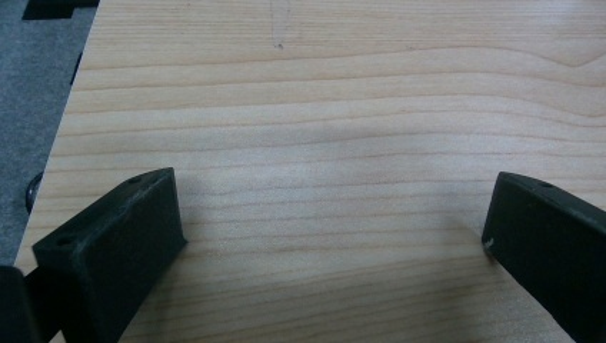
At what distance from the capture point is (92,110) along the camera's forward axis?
0.427 feet

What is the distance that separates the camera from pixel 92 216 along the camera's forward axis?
0.06m

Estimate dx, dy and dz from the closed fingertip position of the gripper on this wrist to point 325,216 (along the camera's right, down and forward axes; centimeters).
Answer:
(-0.1, 0.9, 0.2)

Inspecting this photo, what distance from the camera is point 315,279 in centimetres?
10.7

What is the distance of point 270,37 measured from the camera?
0.489 ft

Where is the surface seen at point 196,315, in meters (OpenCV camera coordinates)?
(-0.032, 0.043, 0.093)

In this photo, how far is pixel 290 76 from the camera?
0.14 metres

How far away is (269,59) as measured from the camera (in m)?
0.14

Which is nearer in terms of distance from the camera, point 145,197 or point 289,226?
point 145,197

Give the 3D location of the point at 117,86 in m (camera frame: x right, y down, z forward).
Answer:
(-0.081, -0.038, 0.136)

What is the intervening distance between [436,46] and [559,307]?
0.12 metres

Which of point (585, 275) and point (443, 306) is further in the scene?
point (443, 306)

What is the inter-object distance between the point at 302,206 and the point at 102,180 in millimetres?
77

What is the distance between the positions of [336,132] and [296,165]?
0.02 metres

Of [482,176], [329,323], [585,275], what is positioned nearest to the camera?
[585,275]

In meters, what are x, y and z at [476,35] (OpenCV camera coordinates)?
(0.087, -0.069, 0.154)

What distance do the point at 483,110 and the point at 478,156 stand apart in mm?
24

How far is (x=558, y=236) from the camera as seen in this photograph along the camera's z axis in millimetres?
69

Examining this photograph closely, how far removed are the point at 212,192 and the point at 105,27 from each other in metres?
0.10

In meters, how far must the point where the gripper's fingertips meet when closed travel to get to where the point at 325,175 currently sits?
0.01

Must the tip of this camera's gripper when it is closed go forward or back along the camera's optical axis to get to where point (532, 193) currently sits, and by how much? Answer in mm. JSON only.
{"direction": "back", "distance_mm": 38}

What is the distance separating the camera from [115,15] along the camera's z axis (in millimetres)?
152

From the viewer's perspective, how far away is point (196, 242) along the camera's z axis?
0.11 metres

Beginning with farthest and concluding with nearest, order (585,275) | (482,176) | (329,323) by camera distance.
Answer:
(482,176) > (329,323) > (585,275)

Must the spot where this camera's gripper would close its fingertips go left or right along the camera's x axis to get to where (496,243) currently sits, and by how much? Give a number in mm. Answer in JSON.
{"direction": "right", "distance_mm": 46}

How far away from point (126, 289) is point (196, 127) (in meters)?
0.08
